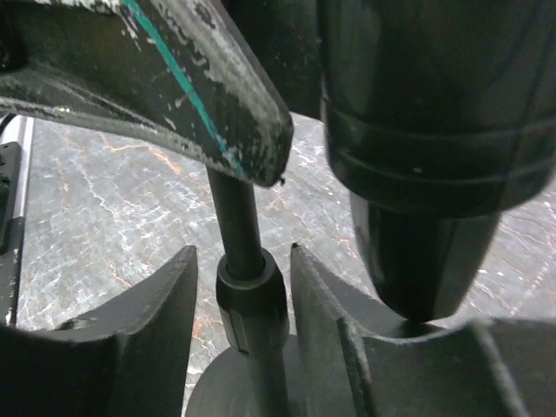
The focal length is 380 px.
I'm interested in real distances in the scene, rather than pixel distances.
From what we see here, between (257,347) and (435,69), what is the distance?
109 millimetres

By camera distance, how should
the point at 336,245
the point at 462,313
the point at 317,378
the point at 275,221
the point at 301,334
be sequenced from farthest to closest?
the point at 275,221 > the point at 336,245 > the point at 462,313 > the point at 301,334 > the point at 317,378

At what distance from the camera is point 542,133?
0.149ft

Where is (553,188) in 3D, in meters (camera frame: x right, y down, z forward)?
(0.239, -0.018, 0.344)

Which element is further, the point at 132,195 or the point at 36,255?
the point at 132,195

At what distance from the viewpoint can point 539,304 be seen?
0.270 meters

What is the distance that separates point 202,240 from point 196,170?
0.325ft

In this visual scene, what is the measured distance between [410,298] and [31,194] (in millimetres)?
440

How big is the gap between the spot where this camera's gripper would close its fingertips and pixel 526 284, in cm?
23.5

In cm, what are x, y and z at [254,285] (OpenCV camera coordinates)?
(-0.8, 2.4, 11.5)

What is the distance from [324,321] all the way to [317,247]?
0.781ft

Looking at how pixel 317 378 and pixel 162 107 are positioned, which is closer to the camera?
pixel 162 107

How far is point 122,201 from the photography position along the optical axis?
0.374m

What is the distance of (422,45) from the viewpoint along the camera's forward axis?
0.042 meters

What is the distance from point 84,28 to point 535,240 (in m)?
0.341

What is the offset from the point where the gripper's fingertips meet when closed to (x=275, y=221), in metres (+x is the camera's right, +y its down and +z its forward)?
(0.011, -0.006, 0.191)

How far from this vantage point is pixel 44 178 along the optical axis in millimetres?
411

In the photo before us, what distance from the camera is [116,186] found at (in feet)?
1.282

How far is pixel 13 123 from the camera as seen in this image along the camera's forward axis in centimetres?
49.7

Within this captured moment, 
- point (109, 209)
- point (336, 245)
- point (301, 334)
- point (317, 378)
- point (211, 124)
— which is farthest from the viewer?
point (109, 209)

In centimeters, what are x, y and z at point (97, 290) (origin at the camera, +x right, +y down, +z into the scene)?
(-15.0, 6.8, 29.9)

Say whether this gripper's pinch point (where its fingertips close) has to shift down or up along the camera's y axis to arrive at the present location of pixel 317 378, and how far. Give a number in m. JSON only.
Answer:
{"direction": "down", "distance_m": 0.022}

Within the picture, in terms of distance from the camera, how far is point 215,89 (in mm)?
56

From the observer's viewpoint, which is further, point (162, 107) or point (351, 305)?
point (351, 305)

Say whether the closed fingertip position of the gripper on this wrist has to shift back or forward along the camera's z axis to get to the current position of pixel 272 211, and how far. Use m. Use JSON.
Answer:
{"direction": "forward", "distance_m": 0.199}

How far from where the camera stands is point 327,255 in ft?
1.016
